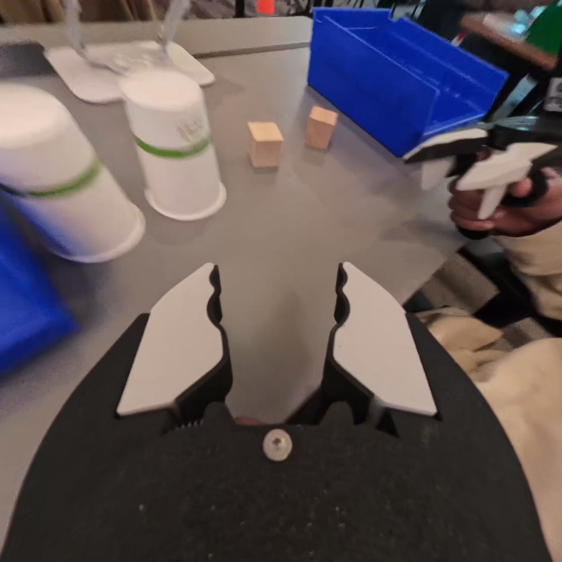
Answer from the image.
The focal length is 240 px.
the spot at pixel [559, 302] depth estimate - 322 mm
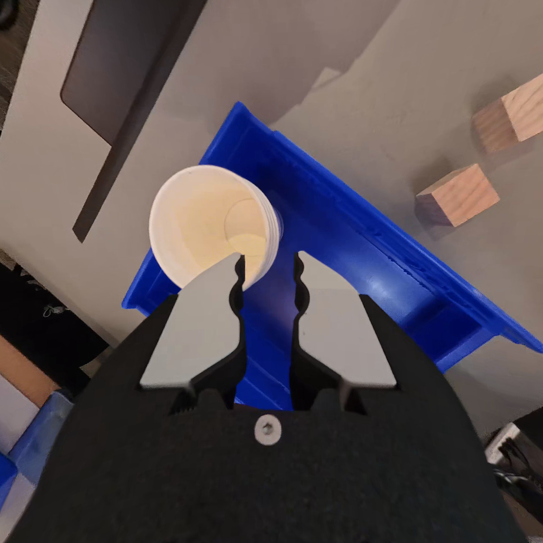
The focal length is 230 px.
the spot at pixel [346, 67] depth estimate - 226 mm
